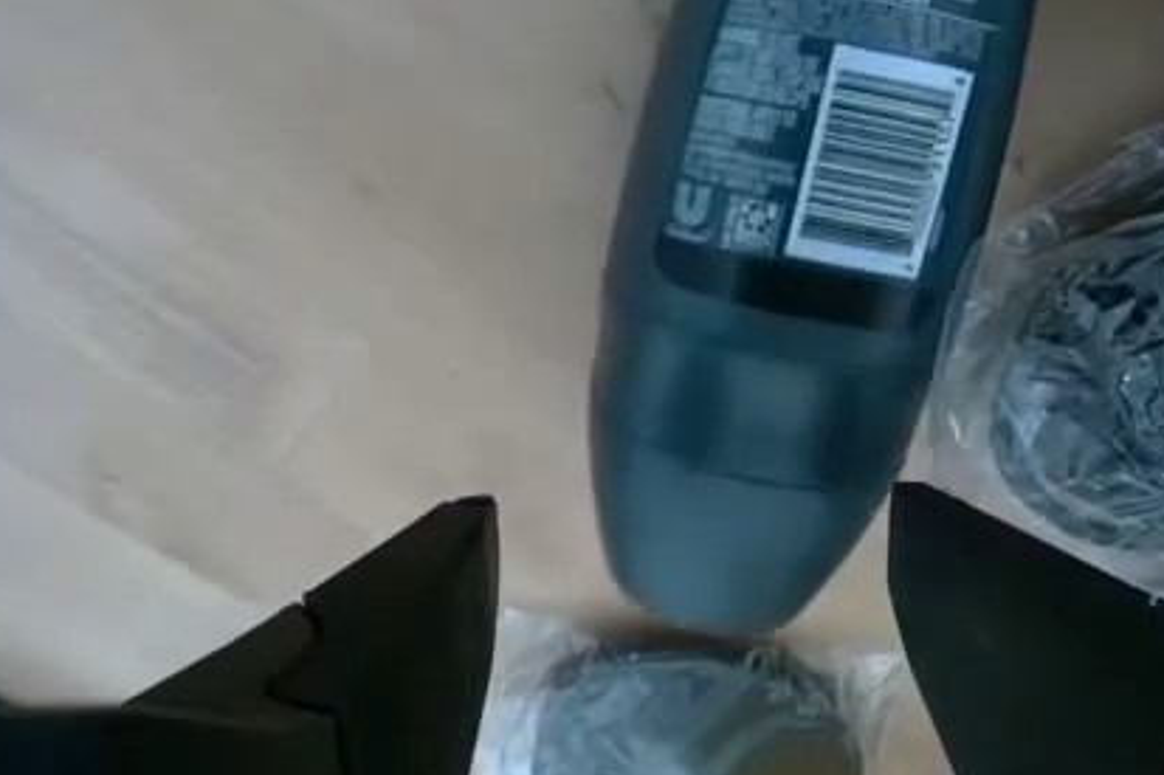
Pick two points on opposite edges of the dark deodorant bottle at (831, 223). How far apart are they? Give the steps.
True span ≈ 4.1 cm
Edges: (628, 172), (962, 256)
Span in pixels = √((962 − 628)² + (256 − 172)²) = 344 px
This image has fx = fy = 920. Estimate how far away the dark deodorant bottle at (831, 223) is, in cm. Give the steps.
Depth = focal length × true span ÷ span in pixels = 920 × 4.1 ÷ 344 = 11.0 cm
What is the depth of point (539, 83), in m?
0.129
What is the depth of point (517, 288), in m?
0.151
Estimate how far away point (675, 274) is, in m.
0.110
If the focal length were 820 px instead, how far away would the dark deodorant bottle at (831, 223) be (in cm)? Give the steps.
Depth = focal length × true span ÷ span in pixels = 820 × 4.1 ÷ 344 = 9.8 cm
